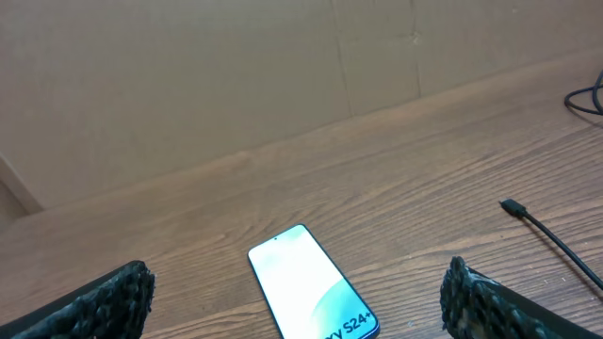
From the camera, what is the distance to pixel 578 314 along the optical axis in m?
0.218

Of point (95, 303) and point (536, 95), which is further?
point (536, 95)

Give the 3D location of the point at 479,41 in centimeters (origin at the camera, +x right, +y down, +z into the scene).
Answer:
(34.6, -25.2, 59.6)

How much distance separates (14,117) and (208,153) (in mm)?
342

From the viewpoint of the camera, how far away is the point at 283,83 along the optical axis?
58.1 centimetres

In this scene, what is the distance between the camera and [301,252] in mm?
328

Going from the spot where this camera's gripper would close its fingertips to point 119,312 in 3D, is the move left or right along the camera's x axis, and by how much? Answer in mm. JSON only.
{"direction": "left", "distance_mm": 48}

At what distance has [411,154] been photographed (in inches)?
17.77

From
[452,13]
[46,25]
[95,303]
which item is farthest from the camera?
[452,13]

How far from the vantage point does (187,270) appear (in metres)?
0.364

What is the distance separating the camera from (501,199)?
331 mm

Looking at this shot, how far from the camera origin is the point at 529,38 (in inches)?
23.82

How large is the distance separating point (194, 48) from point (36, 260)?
0.427 m

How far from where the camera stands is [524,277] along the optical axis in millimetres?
250

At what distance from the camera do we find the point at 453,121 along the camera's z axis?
508 millimetres

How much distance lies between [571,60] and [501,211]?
493mm

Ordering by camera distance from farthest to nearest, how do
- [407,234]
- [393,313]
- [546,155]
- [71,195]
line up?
[71,195] > [546,155] > [407,234] > [393,313]

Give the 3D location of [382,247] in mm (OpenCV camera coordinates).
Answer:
(83, 80, 318)

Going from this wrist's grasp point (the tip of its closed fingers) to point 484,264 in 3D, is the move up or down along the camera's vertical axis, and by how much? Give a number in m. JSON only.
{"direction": "down", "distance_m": 0.050}

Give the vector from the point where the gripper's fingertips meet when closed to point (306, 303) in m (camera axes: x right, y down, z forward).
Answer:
(0.005, 0.086, 0.177)

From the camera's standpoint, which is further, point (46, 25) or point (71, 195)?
point (71, 195)

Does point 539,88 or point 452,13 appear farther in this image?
point 452,13

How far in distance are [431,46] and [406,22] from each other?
71 mm

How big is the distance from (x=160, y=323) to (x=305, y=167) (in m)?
0.293

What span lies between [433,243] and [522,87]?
42.3 centimetres

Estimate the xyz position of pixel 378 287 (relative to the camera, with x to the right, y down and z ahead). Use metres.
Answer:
(0.069, 0.107, 0.278)

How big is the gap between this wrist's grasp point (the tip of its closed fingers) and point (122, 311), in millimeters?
50
